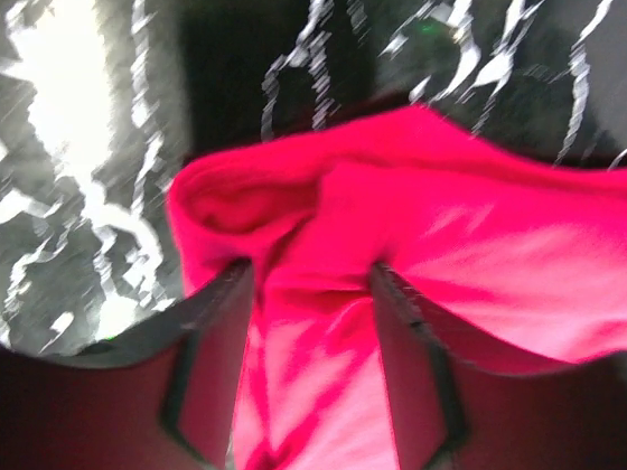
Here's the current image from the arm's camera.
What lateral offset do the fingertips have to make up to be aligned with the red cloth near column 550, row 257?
Right 9.1 cm
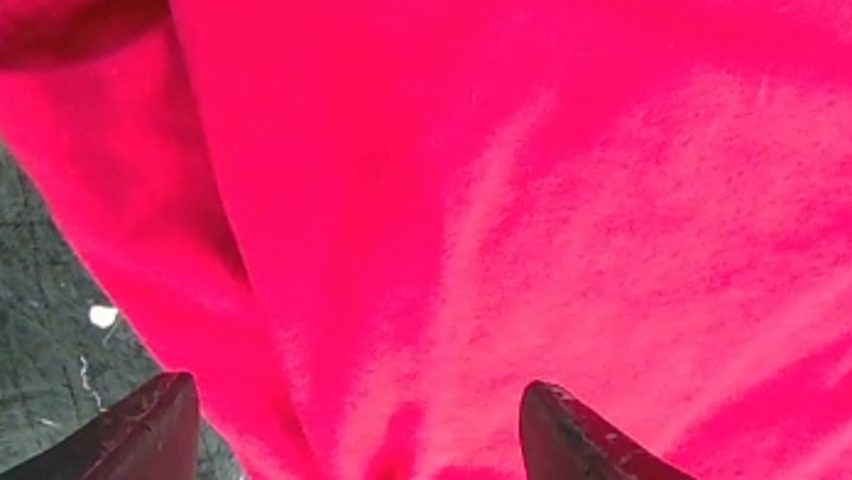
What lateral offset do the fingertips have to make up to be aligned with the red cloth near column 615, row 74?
Right 4.8 cm
